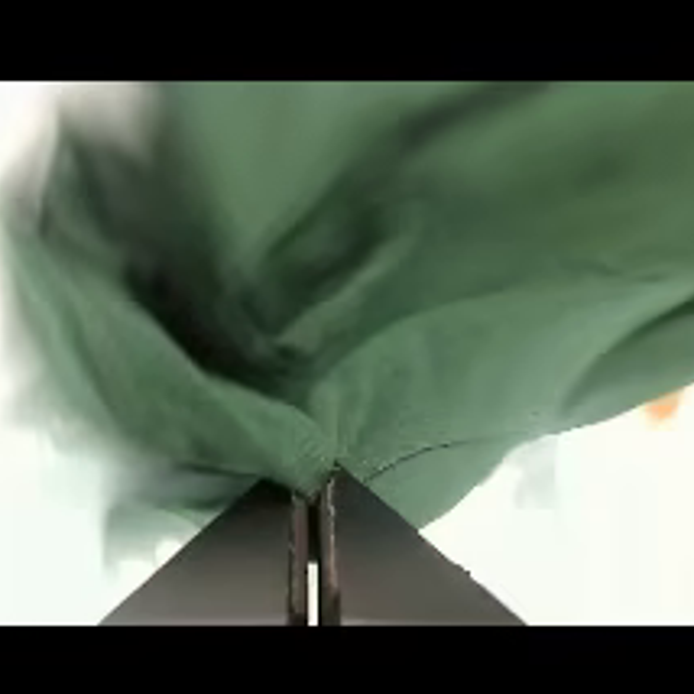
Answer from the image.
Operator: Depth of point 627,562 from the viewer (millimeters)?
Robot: 492 millimeters
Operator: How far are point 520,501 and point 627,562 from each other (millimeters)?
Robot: 105 millimeters
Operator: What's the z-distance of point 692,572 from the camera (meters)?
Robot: 0.523 meters
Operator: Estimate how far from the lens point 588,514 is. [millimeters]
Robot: 471 millimeters
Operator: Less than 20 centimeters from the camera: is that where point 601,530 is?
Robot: nope
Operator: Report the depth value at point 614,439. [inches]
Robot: 18.7 inches
